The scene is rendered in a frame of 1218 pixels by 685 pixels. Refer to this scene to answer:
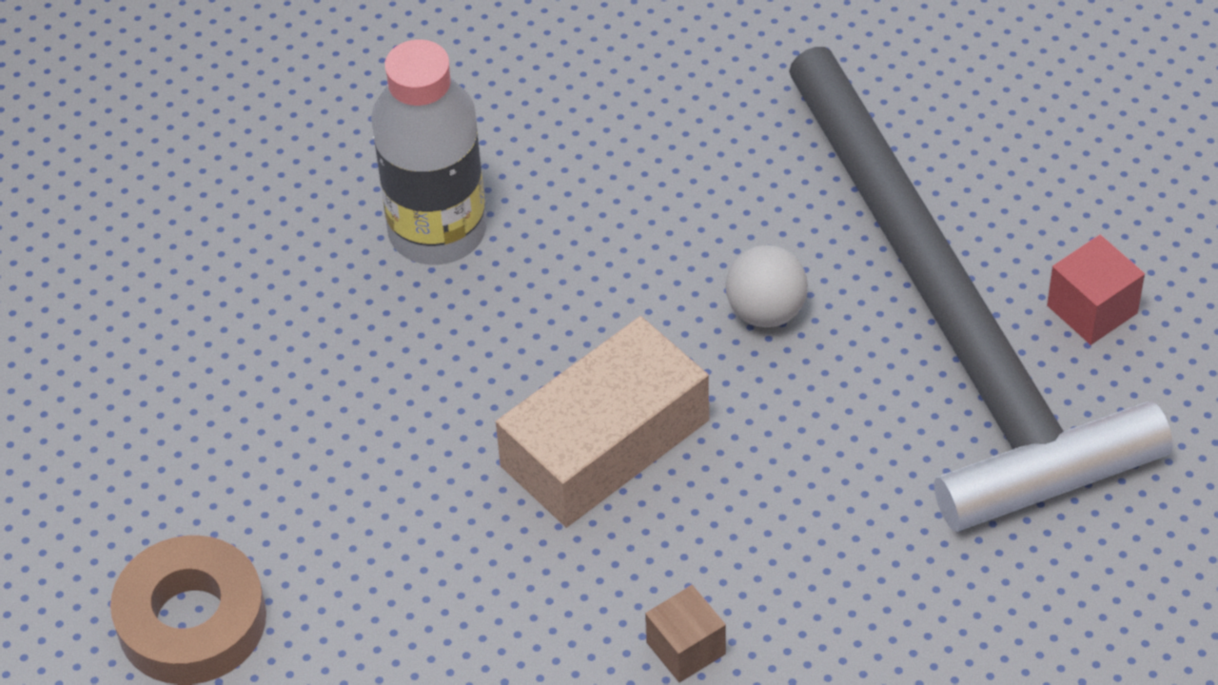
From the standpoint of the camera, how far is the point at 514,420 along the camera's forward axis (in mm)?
1385

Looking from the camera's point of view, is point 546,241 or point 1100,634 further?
point 546,241

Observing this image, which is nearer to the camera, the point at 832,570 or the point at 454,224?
the point at 832,570

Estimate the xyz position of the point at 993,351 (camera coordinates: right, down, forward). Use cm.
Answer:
(18.2, 0.4, 141.6)

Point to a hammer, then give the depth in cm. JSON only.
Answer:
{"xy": [972, 331], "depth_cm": 142.4}

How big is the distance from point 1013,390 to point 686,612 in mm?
196

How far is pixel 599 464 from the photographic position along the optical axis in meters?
1.376

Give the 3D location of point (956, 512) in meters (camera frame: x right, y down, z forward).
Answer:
(0.159, 0.078, 1.368)

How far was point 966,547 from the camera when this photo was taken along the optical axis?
54.35 inches

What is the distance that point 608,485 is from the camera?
4.579 feet

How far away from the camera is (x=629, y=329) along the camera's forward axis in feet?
4.639

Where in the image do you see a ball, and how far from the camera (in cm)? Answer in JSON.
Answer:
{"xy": [766, 285], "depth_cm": 143.1}

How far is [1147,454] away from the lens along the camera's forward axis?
4.557 ft

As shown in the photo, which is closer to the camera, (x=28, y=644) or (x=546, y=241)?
(x=28, y=644)

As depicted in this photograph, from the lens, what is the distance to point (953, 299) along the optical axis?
143.6 centimetres

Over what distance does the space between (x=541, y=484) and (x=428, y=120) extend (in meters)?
0.182

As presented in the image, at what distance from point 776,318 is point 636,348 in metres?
0.077

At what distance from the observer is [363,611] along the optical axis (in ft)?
4.494

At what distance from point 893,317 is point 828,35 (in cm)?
18.9
